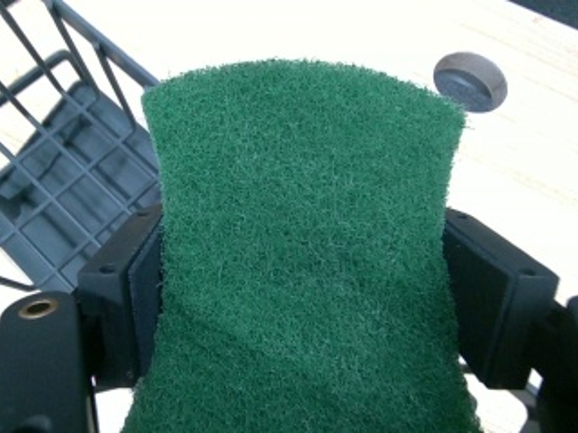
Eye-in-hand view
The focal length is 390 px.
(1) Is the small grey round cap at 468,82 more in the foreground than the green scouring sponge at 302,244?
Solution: No
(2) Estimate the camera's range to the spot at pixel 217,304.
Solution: Somewhere near 0.074m.
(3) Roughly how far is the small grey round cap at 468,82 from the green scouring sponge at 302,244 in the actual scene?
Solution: approx 0.264m
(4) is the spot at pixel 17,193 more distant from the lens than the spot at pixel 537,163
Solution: No
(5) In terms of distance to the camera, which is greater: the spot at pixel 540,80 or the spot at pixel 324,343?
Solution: Probably the spot at pixel 540,80.
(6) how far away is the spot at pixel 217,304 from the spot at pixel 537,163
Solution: Straight line: 0.251m.
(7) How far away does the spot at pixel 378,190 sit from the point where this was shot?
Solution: 0.078m.
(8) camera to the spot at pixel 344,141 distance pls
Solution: I'd say 0.077m.
